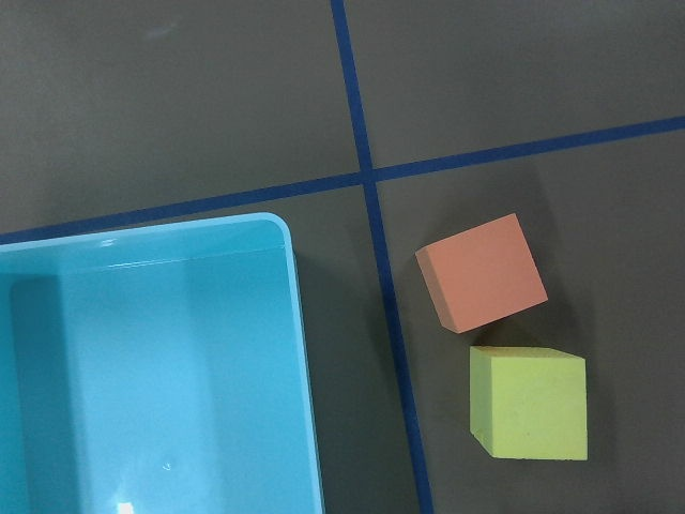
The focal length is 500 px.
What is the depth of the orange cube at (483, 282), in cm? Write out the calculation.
Real size ≈ 6.0 cm
Opposite edges: (464, 231), (497, 318)
Size in pixels = √((497 - 464)² + (318 - 231)²) = 93 px
Distance from the camera = focal length · real size / size in pixels = 500 · 6.0 / 93 = 32.3 cm
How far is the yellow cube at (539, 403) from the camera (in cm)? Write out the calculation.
Real size ≈ 7.8 cm
Opposite edges: (470, 403), (585, 403)
Size in pixels = 585 - 470 = 115 px
Distance from the camera = focal length · real size / size in pixels = 500 · 7.8 / 115 = 33.9 cm
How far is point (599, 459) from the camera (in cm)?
37.2
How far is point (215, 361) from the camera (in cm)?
37.9
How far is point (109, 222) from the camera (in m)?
0.39
